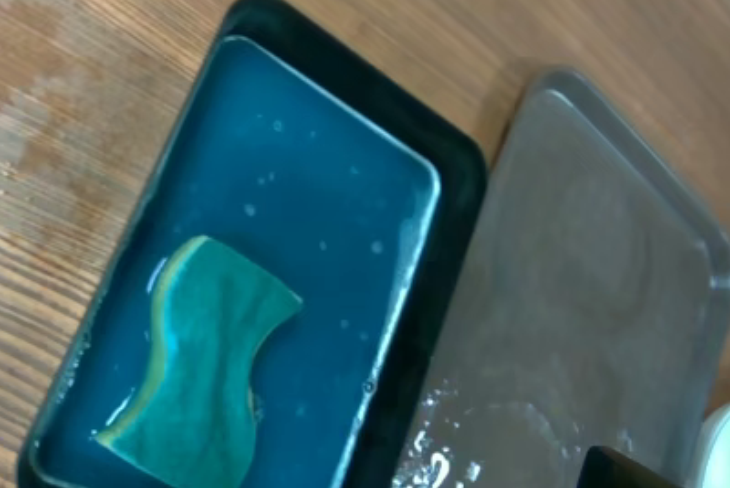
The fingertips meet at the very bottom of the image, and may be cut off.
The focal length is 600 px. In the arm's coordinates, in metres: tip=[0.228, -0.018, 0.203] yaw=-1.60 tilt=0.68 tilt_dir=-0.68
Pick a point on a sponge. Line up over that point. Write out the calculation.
Sponge: at (181, 434)
Where the gripper would land: (84, 364)
Error right in the image: about 0.047 m
Error up in the image: about -0.036 m
Image right, in the arm's axes = (cos(yaw), sin(yaw)) = (cos(-1.60), sin(-1.60)) = (-0.029, -1.000)
Image up, in the arm's axes = (-sin(yaw), cos(yaw)) = (1.000, -0.029)
Move = error right * image right + error up * image up = 0.047 * (-0.029, -1.000) + (-0.036) * (1.000, -0.029) = (-0.037, -0.046) m
New position = tip + move = (0.228, -0.018) + (-0.037, -0.046) = (0.191, -0.064) m
Distance to move = sqrt((-0.037)^2 + (-0.046)^2) = 0.059 m
Lined up before moving (within 0.02 m)? 0.059 >= 0.02, so no
